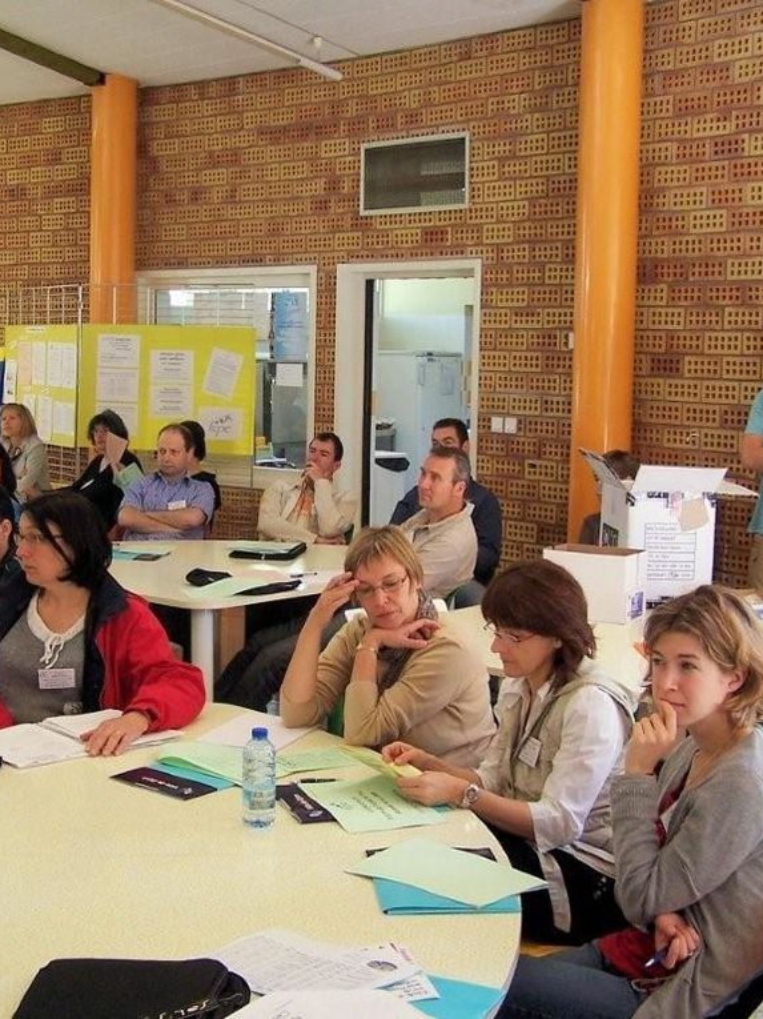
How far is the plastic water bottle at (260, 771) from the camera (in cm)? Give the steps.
Edges: (259, 725), (259, 829)
Physical size: about 20.3 cm
Apparent size = 829 - 725 = 104 px
Focal length: about 1220 px
Distance from the camera = focal length * physical size / apparent size = 1220 * 20.3 / 104 = 238.1 cm
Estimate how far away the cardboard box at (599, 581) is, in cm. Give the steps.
Edges: (542, 556), (647, 556)
Physical size: about 35.5 cm
Apparent size = 647 - 542 = 105 px
Distance from the camera = focal length * physical size / apparent size = 1220 * 35.5 / 105 = 412.5 cm
